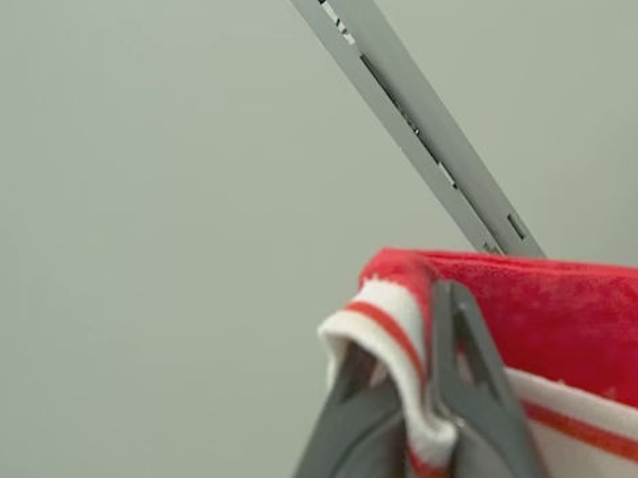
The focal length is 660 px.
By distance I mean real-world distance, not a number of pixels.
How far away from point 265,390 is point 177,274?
0.418 feet

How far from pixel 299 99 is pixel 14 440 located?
0.383 meters

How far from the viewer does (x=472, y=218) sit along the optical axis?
0.751 metres

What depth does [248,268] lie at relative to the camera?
603 mm

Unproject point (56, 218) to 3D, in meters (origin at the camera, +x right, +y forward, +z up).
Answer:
(-0.194, 0.526, 0.014)

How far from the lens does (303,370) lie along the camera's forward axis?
61.2 centimetres

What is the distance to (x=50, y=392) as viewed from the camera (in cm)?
50.3

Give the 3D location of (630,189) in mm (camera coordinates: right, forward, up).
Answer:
(420, 864, 69)

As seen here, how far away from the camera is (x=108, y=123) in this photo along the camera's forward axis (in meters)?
0.558

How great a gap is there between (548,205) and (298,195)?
1.095 ft

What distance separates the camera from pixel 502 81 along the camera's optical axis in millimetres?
775

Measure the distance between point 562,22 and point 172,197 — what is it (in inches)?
22.07

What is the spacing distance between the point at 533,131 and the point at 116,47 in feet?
1.546

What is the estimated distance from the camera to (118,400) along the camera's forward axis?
52.8cm

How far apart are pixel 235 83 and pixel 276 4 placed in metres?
0.094

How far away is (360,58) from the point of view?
69.8cm

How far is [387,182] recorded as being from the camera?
0.698m

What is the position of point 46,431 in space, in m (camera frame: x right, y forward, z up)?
(-0.199, 0.498, -0.142)
